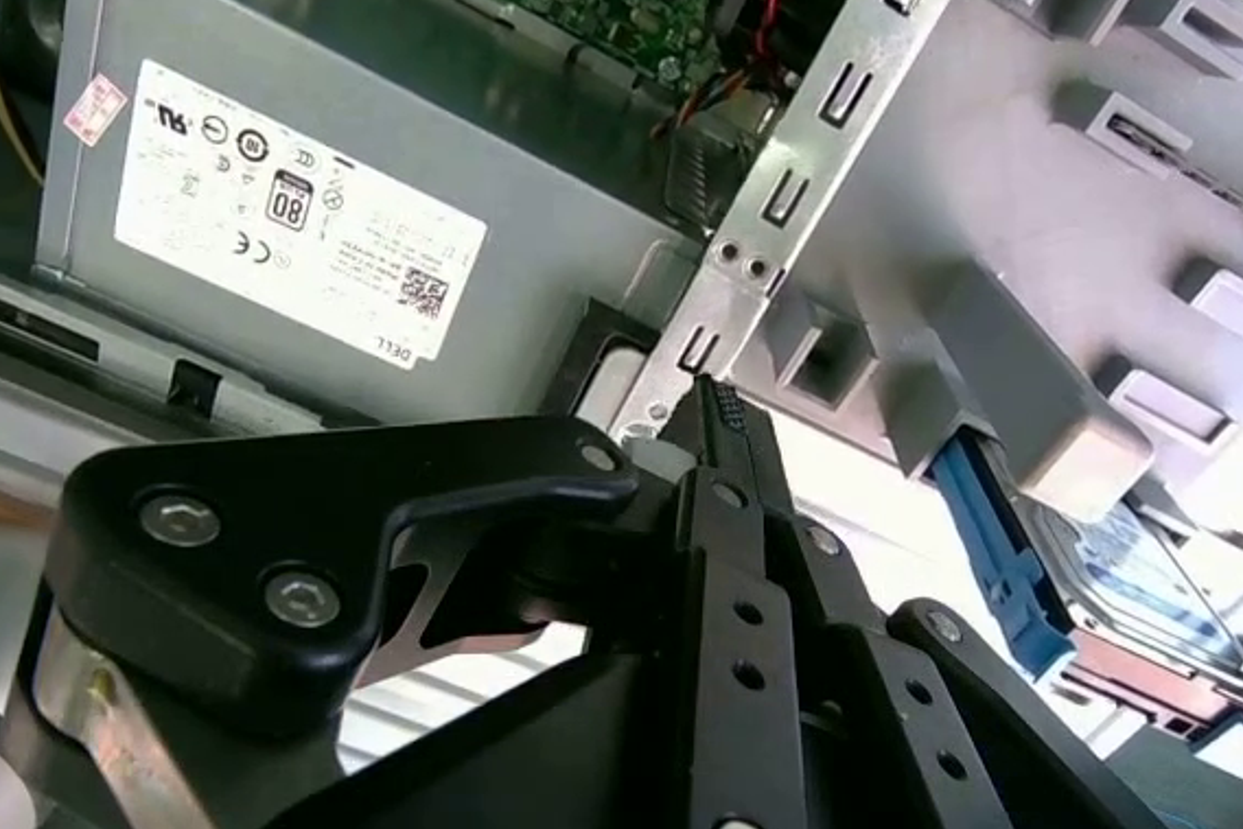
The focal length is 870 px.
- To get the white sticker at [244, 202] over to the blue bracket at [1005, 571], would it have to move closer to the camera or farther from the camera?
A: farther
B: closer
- A: farther
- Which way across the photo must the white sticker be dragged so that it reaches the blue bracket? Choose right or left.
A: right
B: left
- A: right
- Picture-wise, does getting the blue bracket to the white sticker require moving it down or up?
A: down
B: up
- B: up
